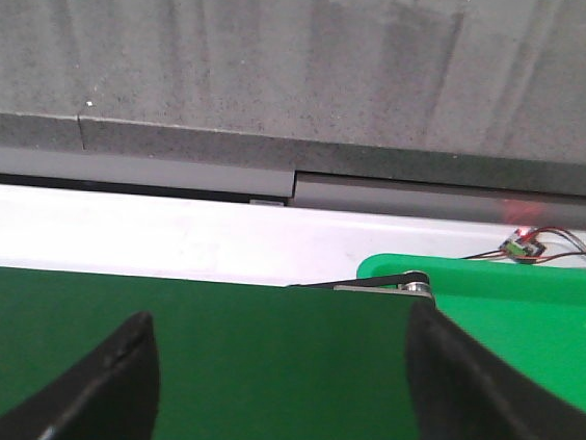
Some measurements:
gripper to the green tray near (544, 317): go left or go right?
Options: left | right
right
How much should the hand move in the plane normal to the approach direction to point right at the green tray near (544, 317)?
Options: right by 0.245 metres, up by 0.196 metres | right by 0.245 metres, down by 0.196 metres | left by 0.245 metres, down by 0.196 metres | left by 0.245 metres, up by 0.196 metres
right by 0.245 metres, down by 0.196 metres
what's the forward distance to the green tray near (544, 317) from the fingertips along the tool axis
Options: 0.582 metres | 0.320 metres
0.320 metres
